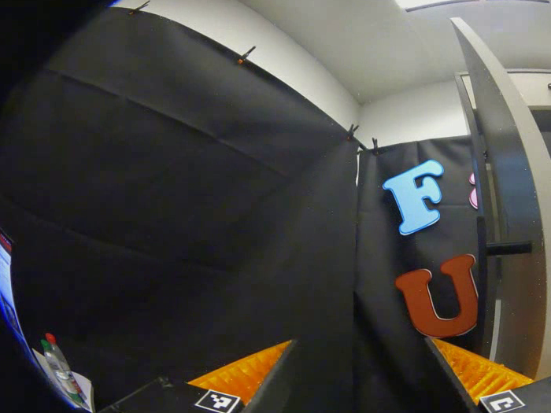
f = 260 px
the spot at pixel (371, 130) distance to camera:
1.802 m
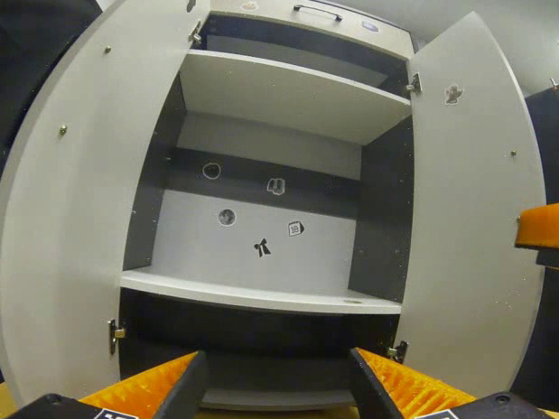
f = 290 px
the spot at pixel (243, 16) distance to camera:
0.485 m
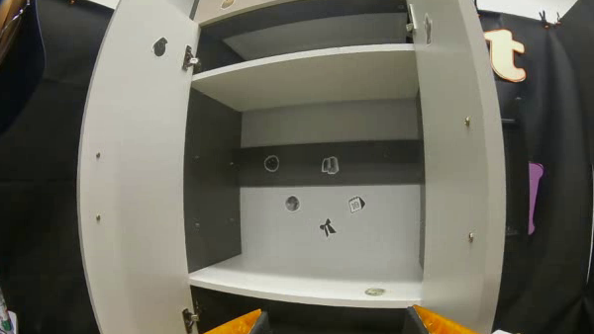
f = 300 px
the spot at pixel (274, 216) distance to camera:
0.854 m
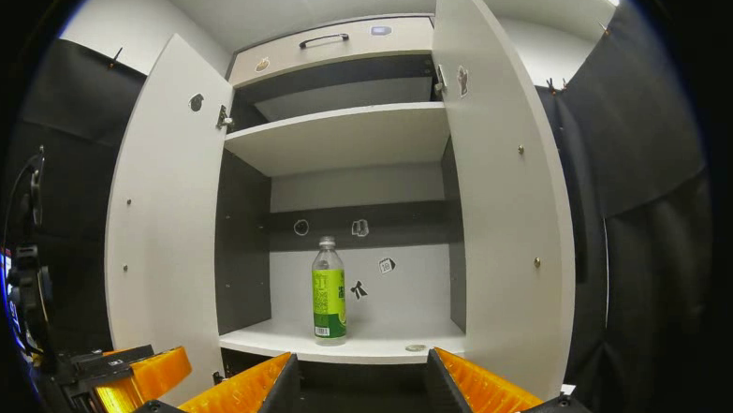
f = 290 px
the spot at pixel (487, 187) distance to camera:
0.317 m
